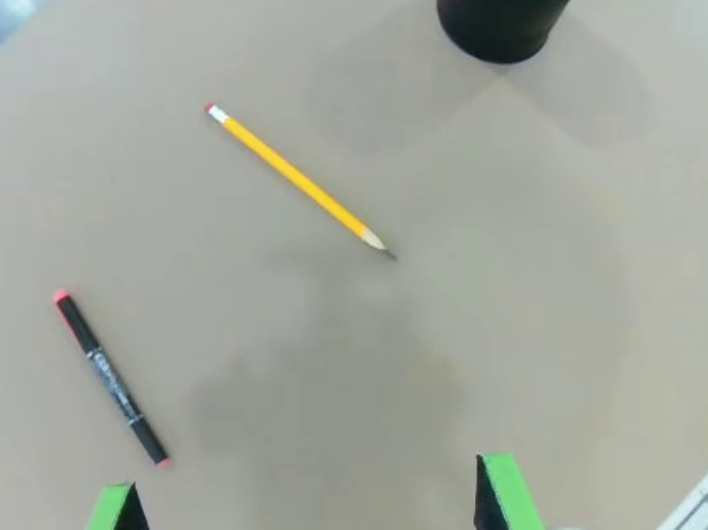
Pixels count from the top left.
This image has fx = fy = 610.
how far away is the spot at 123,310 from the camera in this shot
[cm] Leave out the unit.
38.1
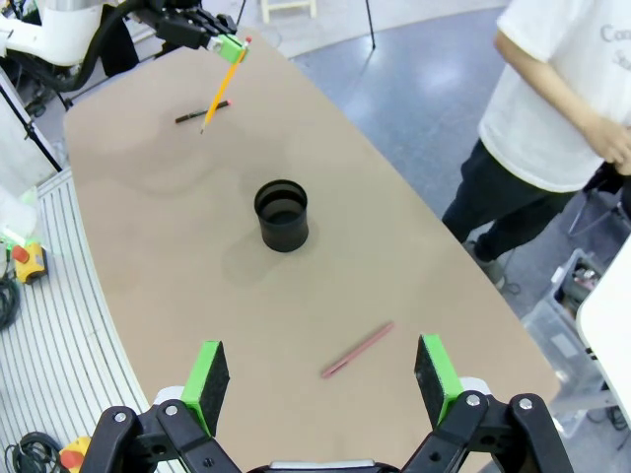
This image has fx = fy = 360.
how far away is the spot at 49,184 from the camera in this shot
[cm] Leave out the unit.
85.2
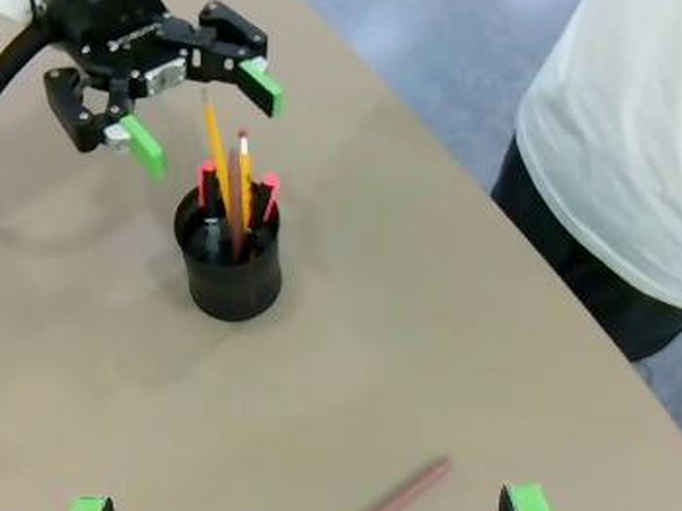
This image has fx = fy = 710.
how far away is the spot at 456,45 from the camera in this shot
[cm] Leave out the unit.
210.6
